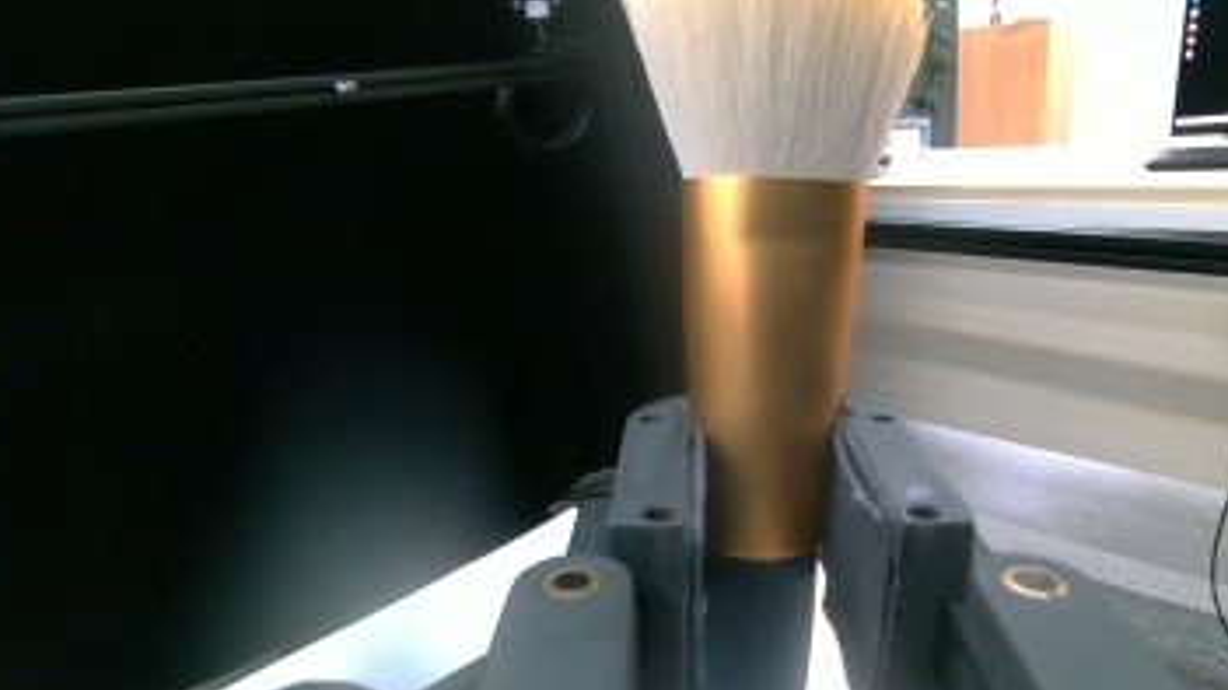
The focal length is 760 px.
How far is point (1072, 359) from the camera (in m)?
1.305
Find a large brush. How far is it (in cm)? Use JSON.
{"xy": [774, 124], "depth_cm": 7.6}
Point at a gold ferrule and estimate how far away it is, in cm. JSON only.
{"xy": [774, 229], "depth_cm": 7.5}
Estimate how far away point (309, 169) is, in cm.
112.6
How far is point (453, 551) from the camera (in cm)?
145.2
